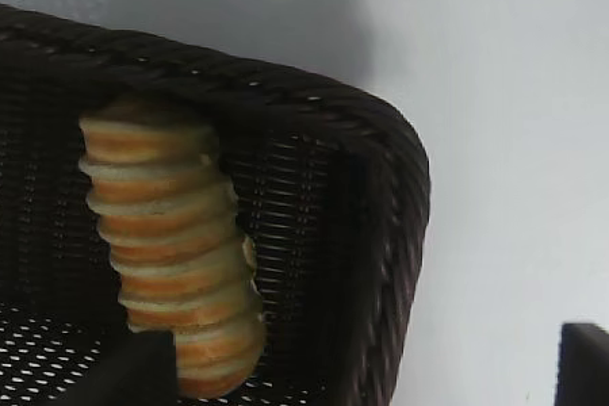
[request] Which lies at a shorter distance from the camera: the bread seen at (161,198) or the dark brown wicker basket? Answer in a sentence.
[reply] Between the bread seen at (161,198) and the dark brown wicker basket, the one closer to the camera is the bread.
[request] What is the maximum extent of the bread seen at (161,198)? Answer in a sentence.
[reply] The estimated length of the bread seen at (161,198) is 15.1 centimeters.
[request] Give me the width of the bread seen at (161,198), please. Answer in a sentence.
[reply] From the image, the width of the bread seen at (161,198) is estimated at 6.1 centimeters.
